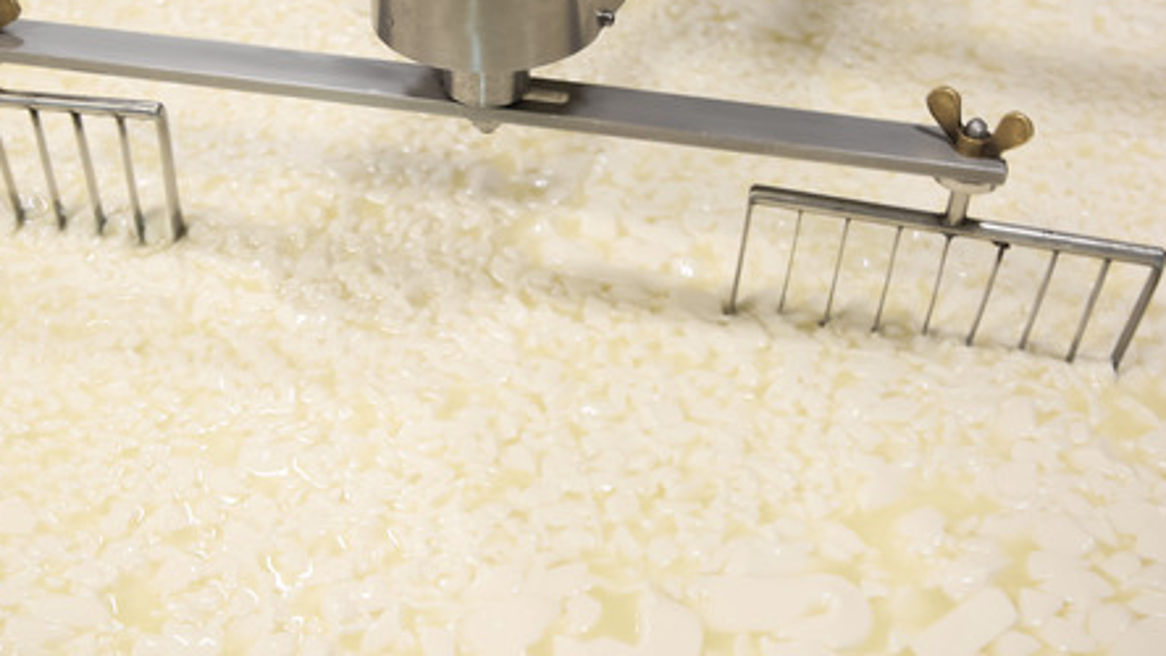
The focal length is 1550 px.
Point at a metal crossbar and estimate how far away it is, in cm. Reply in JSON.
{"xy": [944, 266], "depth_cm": 98.1}
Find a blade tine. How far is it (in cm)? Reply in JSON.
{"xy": [169, 177], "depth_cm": 99.5}
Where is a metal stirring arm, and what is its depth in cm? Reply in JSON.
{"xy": [523, 114], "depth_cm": 92.7}
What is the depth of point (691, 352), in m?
0.963
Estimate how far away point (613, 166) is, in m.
1.110
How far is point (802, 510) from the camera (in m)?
0.872
